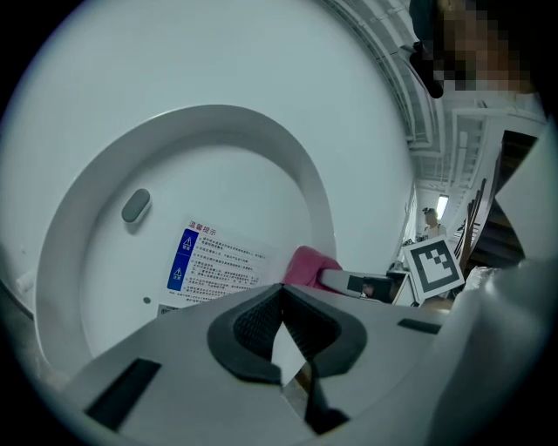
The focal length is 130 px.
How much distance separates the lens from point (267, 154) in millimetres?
204

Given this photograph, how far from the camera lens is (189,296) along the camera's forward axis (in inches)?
5.38

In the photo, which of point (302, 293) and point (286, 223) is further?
point (286, 223)

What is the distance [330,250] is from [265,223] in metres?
0.139

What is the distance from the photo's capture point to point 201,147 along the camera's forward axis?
0.140 meters

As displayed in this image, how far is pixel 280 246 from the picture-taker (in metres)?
0.226

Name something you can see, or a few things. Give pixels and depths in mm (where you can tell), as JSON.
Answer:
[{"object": "cloth", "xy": [305, 266]}, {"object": "lid", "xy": [201, 192], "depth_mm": 147}, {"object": "label", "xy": [214, 262], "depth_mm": 159}]

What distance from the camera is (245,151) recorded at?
181 millimetres

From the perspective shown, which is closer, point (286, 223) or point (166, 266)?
point (166, 266)

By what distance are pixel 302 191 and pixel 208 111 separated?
20.1 cm

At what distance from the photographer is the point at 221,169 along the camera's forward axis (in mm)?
161

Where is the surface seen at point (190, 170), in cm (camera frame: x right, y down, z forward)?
(-10.8, -6.3, 13.6)

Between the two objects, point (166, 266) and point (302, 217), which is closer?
point (166, 266)

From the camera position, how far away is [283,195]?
0.230 m

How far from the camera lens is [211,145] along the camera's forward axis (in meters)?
0.148

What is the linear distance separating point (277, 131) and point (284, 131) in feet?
0.036

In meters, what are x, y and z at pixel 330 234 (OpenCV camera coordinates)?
(0.100, 0.024, 0.244)

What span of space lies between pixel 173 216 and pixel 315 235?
24.3 centimetres
